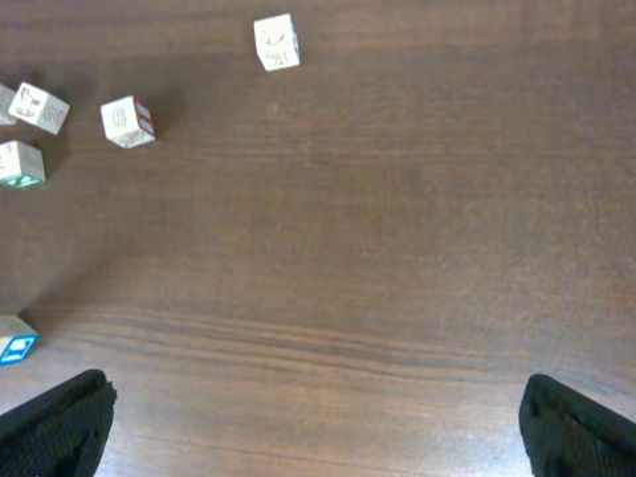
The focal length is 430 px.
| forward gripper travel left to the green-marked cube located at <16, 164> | 29.2 centimetres |
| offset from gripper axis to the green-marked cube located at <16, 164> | left 26.3 centimetres, down 2.6 centimetres |
